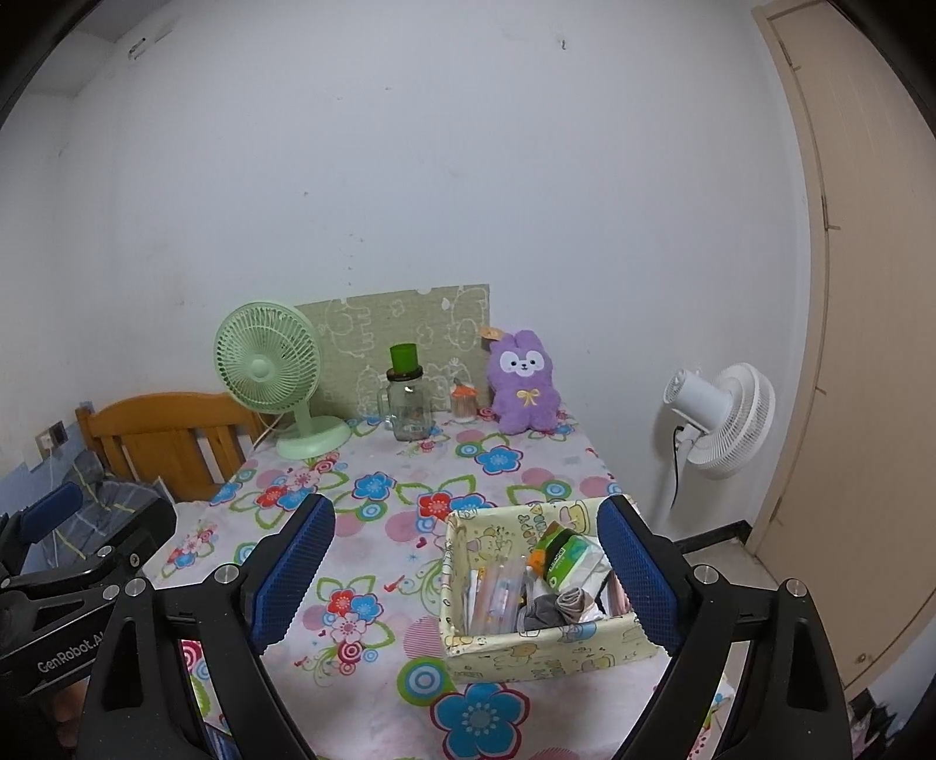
Operator: How should the purple plush toy @ column 521, row 365 be displaced, using the camera's left/right, up/down and forward/back directions, so that it sits where the yellow cartoon-print storage box @ column 479, row 536 is? [centimetres]
Robot: 10 left, 21 down and 36 back
Operator: I'm curious, is the purple plush toy narrower than 6.8 cm?
Robot: No.
